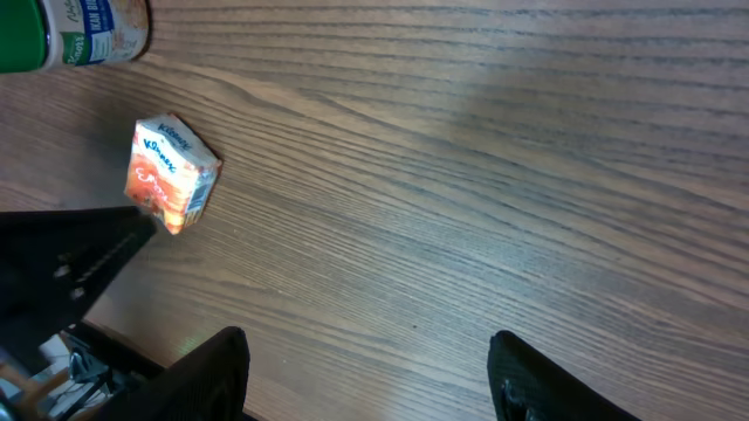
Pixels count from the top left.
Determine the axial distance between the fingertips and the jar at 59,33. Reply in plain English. Roughly 136 millimeters ahead of the tips.
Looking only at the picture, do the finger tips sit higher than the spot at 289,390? Yes.
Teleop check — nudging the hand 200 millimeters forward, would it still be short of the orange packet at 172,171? no
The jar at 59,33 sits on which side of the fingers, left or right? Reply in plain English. Easy: left.
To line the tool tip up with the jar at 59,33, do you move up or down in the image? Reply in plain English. Up, in the image.
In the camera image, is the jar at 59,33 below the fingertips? No.
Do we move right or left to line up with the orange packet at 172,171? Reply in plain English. For the orange packet at 172,171, it's left.
